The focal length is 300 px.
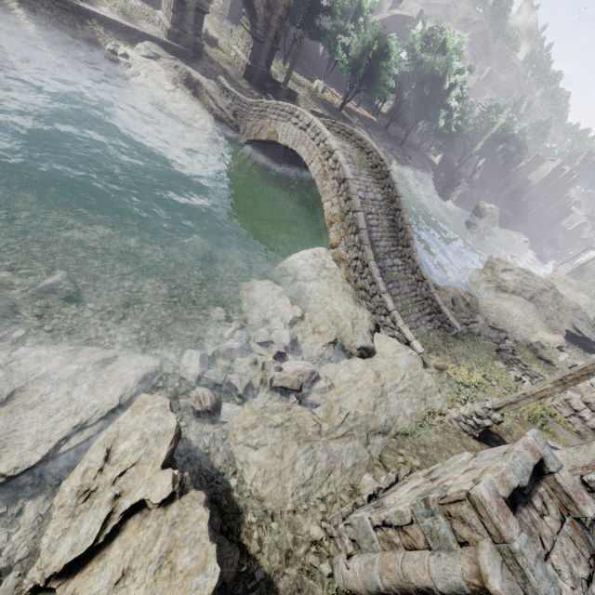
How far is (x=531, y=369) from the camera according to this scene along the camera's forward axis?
12.7 metres

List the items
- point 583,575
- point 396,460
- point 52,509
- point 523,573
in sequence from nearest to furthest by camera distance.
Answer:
1. point 523,573
2. point 583,575
3. point 52,509
4. point 396,460

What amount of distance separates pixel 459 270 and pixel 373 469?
68.8 feet

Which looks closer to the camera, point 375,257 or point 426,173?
point 375,257

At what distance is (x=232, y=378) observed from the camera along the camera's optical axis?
7.82 m

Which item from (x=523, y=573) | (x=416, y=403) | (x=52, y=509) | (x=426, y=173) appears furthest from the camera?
(x=426, y=173)

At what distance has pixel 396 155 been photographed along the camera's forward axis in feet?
127

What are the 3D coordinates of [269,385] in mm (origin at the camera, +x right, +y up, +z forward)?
(-769, -2383, 8070)

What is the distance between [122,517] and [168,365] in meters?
4.16

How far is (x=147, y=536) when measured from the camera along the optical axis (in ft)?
11.8

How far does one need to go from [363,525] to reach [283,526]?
64.7 inches

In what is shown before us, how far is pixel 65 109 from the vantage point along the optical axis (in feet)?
44.6

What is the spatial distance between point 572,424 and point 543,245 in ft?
263

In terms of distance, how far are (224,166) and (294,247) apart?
649 centimetres

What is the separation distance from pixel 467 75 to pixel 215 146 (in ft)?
112

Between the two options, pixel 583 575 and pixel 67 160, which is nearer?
pixel 583 575

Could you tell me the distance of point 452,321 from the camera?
13711 millimetres

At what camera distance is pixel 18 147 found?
11109 mm

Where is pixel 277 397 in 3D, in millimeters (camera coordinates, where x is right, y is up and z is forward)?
(-534, -2668, 7941)

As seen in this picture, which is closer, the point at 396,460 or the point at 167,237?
the point at 396,460

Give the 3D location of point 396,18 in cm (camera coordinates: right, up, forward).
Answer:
(1474, 4158, 4428)

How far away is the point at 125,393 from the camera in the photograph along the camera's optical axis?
20.7ft

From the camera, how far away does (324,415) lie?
26.8 feet
